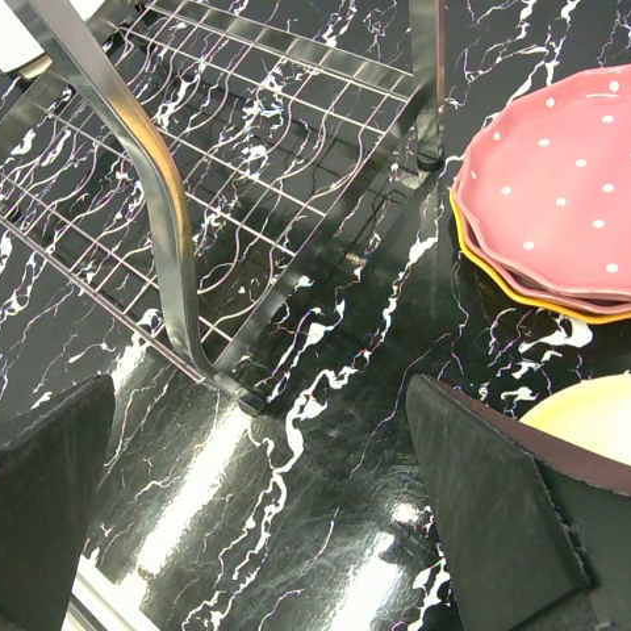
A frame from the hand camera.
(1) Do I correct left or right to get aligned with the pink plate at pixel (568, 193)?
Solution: With the gripper as reference, the pink plate at pixel (568, 193) sits to the right.
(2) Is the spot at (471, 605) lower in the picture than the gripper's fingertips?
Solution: Yes.
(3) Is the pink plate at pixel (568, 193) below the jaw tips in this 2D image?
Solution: No.
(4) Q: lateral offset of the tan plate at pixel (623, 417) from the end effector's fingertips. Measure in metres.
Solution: For the fingers to line up with the tan plate at pixel (623, 417), the hand should shift 0.226 metres right.
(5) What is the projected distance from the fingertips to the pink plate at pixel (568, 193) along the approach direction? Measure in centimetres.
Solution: The approach-axis offset between the TCP and the pink plate at pixel (568, 193) is 21.5 centimetres.
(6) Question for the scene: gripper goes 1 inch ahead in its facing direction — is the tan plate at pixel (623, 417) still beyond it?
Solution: Yes
